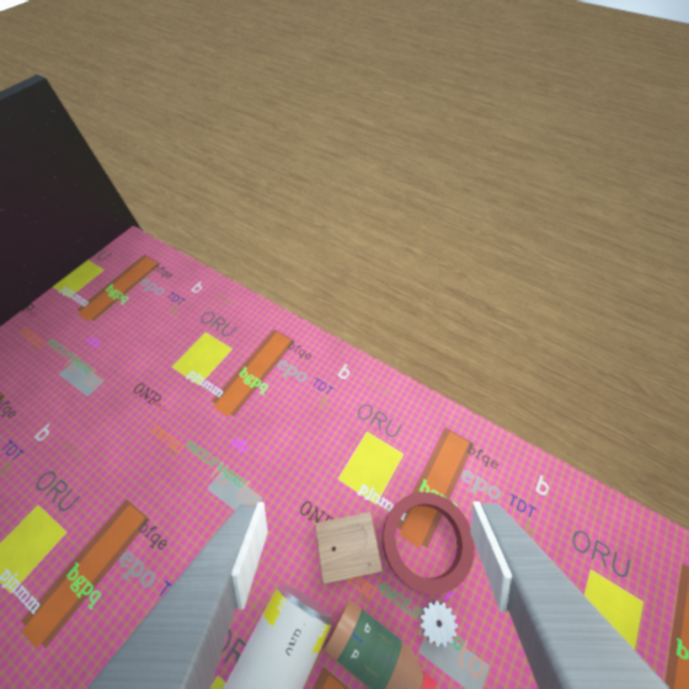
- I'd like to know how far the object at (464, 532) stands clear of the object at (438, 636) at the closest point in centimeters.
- 0.7 cm
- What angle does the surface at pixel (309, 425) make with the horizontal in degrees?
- 0°
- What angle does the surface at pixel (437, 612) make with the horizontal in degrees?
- 2°
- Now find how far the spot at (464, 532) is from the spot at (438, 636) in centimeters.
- 10.6 cm
